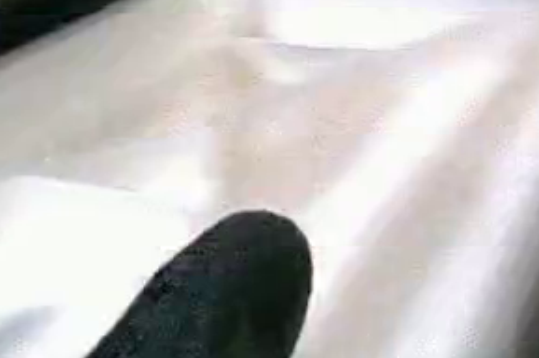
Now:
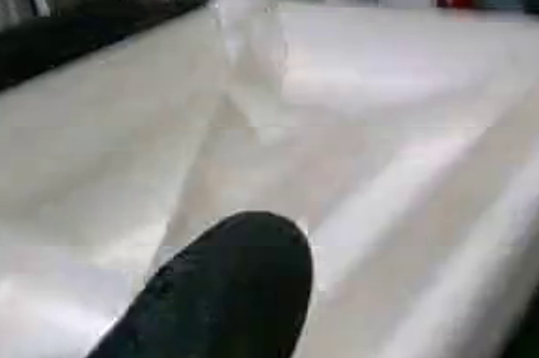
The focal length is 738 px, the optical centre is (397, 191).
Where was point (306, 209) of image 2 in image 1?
[322, 155]
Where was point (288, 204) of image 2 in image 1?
[310, 147]
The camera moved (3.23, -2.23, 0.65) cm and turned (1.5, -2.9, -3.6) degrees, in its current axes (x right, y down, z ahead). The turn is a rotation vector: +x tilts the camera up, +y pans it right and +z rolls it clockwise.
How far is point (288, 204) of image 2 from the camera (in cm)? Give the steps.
Match in image 1: (310, 147)
Lens distortion: small
With the camera's turn undone = (310, 147) rotated by (-1.5, 2.9, 3.6) degrees = (350, 162)
Shift in x = 350 - 288 = 62 px
Pixels from centre = 350 - 397 = -47 px
Depth = (focal length * move right - pixels from centre * move ahead) / shift = (738 * 3.23 - (-47) * 0.65) / 62 = (2383.74 - (-30.55)) / 62 = 2414.29 / 62 = 38.9 cm
